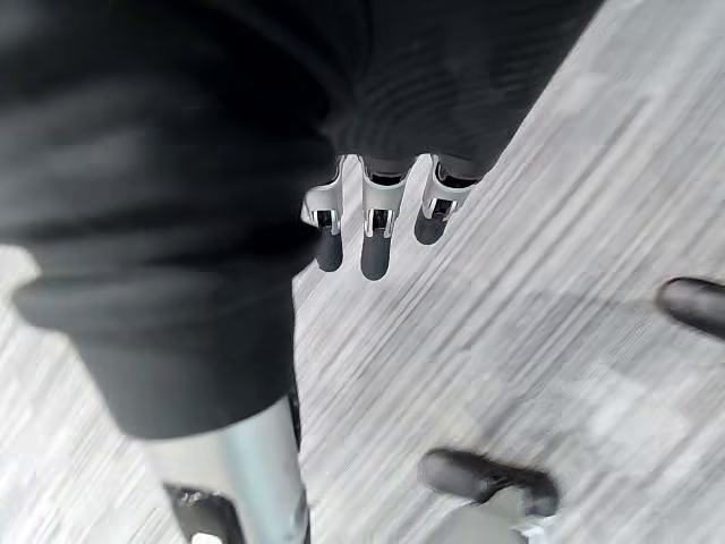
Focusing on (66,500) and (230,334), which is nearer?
(230,334)

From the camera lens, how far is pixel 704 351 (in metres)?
0.47

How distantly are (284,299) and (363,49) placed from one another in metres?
0.04

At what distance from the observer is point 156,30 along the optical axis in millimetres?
39

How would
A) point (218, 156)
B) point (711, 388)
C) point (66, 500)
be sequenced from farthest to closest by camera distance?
point (66, 500), point (711, 388), point (218, 156)

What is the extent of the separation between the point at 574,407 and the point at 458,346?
18.7 cm

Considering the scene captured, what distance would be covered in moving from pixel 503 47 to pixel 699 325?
618 mm

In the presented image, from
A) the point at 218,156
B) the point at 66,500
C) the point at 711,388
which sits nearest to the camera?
the point at 218,156

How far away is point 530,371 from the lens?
52.6 centimetres

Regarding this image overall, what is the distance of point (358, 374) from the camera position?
0.59m

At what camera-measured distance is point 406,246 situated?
1.883ft

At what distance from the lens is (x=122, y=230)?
4.6 cm

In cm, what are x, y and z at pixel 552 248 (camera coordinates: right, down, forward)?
(30.8, -5.9, 52.4)

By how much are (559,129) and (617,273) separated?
0.24 meters

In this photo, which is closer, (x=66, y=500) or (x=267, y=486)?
(x=267, y=486)

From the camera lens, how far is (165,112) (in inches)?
1.68

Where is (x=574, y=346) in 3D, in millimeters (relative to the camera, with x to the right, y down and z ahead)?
(335, 88, 512)

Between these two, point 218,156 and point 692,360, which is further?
point 692,360

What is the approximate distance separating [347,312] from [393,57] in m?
0.55

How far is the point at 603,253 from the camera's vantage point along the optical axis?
0.51 m

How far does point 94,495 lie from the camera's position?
746 mm

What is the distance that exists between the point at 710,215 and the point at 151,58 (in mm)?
694

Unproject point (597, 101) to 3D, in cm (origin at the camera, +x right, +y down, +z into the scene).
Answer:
(37.6, -28.5, 51.8)
